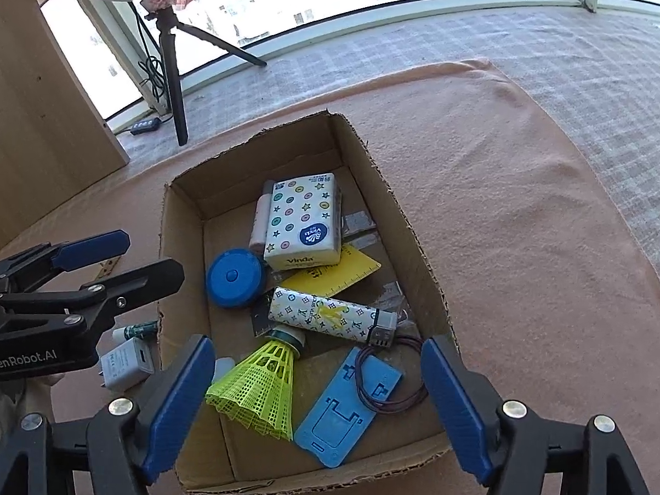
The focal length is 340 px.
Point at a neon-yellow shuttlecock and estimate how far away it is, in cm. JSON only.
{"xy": [260, 391], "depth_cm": 18.5}
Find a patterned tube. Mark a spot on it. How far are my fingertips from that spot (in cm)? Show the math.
Where the fingertips would meet: pixel (318, 342), depth: about 12.9 cm
Patterned tube: pixel (326, 314), depth: about 21.1 cm
Forward = object depth - fingertip depth = 21.1 - 12.9 = 8.2 cm
Right of the fingertips: about 0.5 cm
Down from the fingertips: about 0.4 cm
Straight-line distance = sqrt(forward^2 + right^2 + down^2) = sqrt(8.2^2 + 0.5^2 + 0.4^2) = 8.2 cm
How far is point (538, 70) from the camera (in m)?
0.327
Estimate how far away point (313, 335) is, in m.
0.232
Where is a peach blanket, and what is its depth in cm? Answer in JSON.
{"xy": [534, 210], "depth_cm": 23.7}
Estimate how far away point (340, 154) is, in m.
0.304
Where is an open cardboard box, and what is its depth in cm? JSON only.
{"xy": [403, 221], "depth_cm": 19.8}
